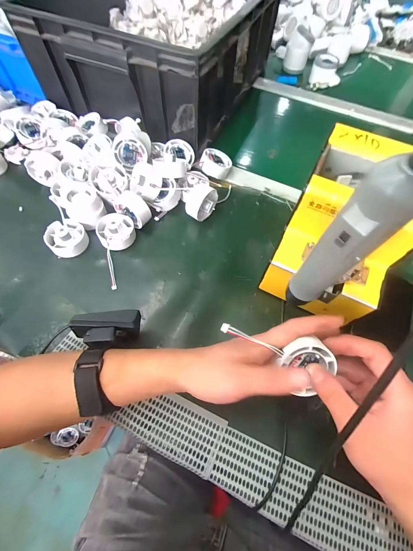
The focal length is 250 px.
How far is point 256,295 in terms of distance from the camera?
0.358 meters

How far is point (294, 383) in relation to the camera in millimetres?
194

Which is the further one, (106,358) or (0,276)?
(0,276)

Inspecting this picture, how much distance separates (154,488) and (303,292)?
39.0cm

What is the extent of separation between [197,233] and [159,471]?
15.41 inches

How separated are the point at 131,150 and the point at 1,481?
1105mm

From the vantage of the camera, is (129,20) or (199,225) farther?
(129,20)

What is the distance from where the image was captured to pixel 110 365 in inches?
9.39

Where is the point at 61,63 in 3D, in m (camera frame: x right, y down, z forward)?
(-0.254, -0.373, 0.440)

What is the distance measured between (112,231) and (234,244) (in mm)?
186

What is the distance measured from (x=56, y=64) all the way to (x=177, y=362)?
0.543 meters

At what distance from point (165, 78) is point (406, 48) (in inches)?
33.10

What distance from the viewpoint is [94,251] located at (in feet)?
1.296

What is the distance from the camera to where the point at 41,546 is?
796mm

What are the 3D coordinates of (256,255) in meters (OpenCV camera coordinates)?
(0.075, -0.029, 0.376)

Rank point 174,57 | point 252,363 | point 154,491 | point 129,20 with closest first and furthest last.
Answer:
1. point 252,363
2. point 174,57
3. point 154,491
4. point 129,20

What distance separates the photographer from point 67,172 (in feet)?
1.308

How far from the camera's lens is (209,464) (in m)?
0.261

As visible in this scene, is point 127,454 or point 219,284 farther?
point 127,454

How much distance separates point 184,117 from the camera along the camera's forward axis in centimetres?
42.3

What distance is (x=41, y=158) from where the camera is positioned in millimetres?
417

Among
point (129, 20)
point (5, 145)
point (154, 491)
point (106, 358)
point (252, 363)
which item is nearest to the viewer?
point (252, 363)

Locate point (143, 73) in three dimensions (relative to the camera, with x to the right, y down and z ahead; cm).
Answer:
(-9.7, -31.1, 38.6)
